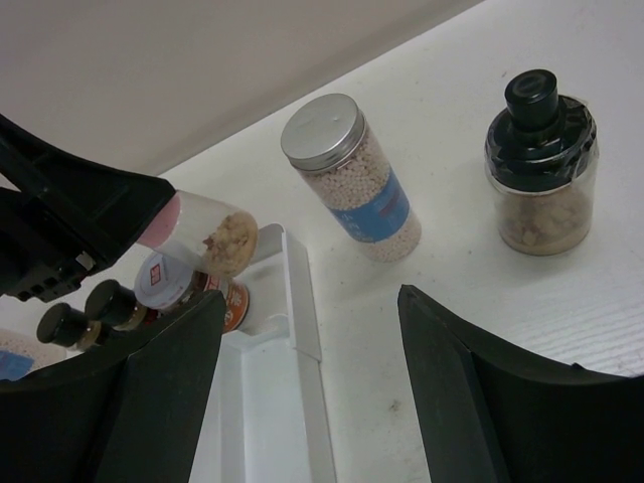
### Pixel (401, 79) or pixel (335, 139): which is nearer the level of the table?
Pixel (401, 79).

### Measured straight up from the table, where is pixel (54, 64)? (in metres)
About 0.198 m.

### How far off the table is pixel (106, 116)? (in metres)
About 0.108 m.

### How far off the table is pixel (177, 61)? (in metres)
About 0.119 m.

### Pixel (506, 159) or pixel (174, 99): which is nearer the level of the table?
Pixel (174, 99).

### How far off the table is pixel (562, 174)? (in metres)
About 0.095 m.

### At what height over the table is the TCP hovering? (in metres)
About 0.186 m.

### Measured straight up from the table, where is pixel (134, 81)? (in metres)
About 0.128 m.

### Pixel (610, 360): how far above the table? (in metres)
About 0.000 m.

